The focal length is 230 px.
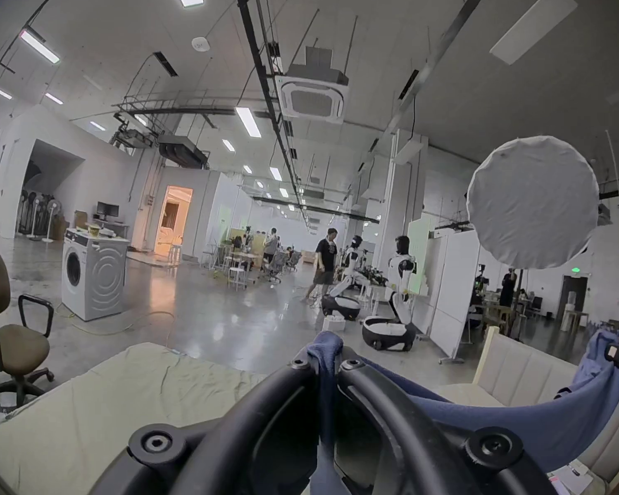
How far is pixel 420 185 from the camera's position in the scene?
19.249 feet

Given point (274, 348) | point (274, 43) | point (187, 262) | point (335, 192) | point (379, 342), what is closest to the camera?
point (274, 348)

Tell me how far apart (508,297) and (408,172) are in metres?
4.202

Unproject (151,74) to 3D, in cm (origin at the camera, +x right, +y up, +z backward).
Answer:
(-463.7, 489.1, -453.3)

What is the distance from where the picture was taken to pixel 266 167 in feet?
24.715

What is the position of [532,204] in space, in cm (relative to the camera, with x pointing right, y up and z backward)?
(117.1, 22.8, -84.9)

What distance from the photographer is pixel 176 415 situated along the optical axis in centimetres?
60.6

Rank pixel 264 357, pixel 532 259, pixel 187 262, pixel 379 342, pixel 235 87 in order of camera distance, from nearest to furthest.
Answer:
pixel 532 259, pixel 264 357, pixel 379 342, pixel 235 87, pixel 187 262

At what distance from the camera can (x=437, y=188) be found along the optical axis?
20.289 feet

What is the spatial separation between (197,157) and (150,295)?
4.721 metres

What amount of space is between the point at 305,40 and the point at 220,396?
18.104ft

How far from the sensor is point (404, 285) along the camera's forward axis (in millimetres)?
2842

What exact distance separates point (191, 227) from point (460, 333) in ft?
23.142

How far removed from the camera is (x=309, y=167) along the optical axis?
313.21 inches

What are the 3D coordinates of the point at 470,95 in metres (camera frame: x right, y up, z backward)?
(3.448, 3.351, -3.607)

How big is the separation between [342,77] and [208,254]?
5764 mm

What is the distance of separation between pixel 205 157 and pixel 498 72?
314.76 inches

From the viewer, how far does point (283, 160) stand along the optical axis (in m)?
7.491

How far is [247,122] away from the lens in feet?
13.723

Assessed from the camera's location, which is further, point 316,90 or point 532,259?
point 316,90

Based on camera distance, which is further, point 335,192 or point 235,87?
point 335,192

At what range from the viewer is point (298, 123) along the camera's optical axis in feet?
22.437

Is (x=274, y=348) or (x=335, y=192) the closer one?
(x=274, y=348)
